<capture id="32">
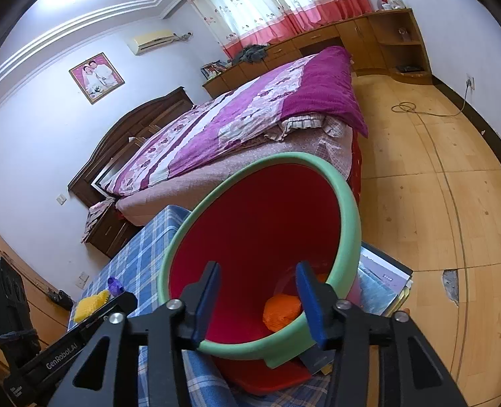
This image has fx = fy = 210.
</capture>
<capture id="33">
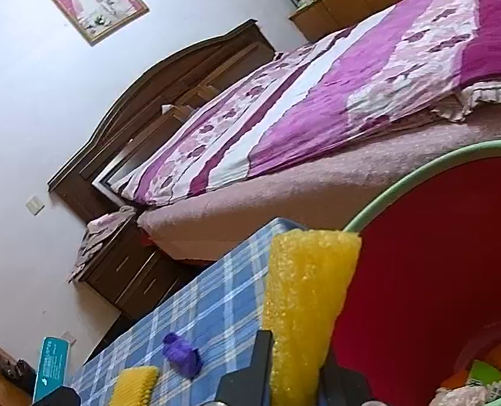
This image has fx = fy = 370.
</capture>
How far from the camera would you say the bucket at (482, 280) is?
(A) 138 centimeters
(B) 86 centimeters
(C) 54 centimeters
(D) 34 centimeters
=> D
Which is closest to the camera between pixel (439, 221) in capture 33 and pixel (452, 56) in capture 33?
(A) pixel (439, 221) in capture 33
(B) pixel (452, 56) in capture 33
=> A
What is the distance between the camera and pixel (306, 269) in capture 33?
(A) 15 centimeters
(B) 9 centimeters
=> B
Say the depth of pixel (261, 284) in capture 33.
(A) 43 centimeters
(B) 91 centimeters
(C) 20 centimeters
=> A
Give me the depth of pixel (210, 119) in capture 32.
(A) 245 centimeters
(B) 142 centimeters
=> B
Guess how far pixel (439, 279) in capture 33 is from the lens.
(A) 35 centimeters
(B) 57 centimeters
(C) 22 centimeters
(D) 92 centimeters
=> A
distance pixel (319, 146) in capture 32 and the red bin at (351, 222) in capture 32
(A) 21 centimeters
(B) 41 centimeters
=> B
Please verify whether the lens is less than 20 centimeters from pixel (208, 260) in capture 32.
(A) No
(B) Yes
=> A
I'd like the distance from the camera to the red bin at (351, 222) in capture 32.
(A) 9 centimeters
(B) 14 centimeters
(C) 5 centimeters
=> B
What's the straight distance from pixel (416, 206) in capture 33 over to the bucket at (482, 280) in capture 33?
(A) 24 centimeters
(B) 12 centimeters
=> B
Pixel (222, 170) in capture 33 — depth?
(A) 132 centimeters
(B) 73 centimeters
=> A
